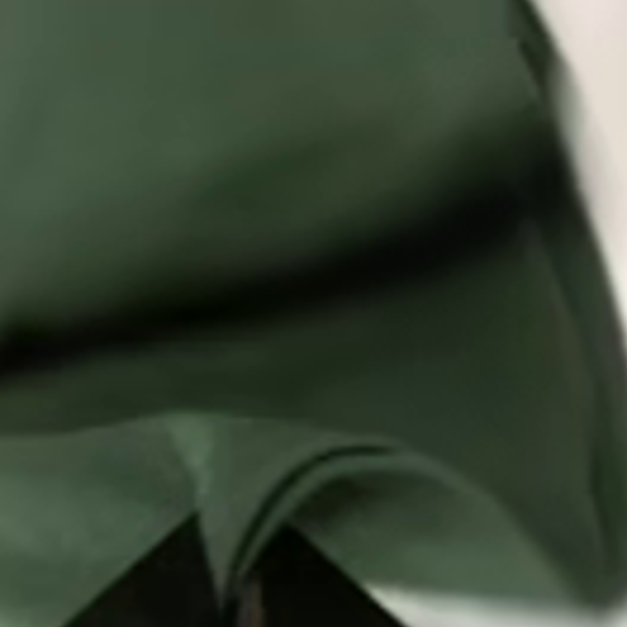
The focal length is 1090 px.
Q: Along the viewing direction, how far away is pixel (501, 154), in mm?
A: 215 millimeters
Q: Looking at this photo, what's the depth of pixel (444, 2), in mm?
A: 215 millimeters
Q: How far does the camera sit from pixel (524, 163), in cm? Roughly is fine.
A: 21 centimeters
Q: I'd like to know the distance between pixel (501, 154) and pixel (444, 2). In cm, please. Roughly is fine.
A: 3 centimeters
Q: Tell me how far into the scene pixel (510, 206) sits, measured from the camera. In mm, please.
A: 217 millimeters
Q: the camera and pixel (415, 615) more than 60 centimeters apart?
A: no
